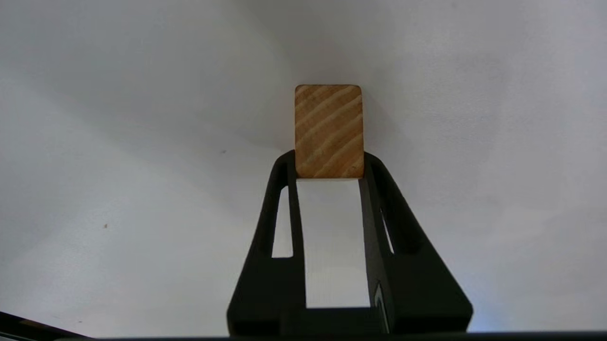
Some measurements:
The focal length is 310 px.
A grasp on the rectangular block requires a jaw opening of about 2.3 cm.
